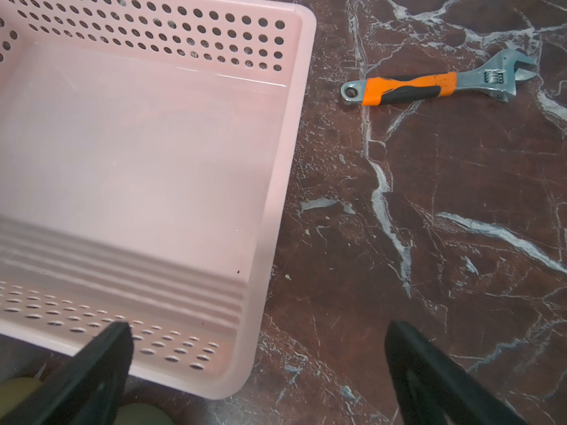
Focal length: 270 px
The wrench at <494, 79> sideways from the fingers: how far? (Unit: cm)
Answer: 24.1 right
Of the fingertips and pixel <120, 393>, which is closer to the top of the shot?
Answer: the fingertips
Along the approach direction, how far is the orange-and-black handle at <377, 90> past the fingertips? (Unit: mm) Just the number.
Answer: 219
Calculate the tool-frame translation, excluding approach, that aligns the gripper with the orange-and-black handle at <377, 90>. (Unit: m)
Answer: 0.118 right, 0.043 up
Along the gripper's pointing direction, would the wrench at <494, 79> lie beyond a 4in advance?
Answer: yes
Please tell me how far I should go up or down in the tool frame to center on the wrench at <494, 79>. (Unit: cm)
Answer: 5.2 up
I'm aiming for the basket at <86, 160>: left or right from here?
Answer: left
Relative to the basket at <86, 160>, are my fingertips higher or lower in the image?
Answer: lower
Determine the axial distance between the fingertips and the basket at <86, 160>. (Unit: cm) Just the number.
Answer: 18.5
